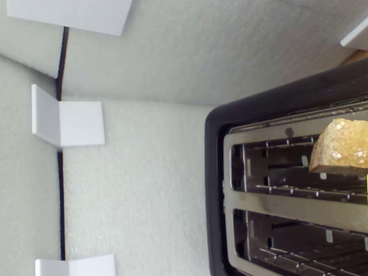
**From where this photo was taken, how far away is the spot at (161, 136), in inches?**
Approximately 19 in.

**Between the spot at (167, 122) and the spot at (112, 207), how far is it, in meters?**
Approximately 0.15 m.

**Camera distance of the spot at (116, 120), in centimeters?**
Approximately 46 cm.

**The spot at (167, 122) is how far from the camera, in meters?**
Approximately 0.49 m.

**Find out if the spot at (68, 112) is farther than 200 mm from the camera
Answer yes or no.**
Yes.

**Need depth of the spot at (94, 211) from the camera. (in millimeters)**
Approximately 410 mm.

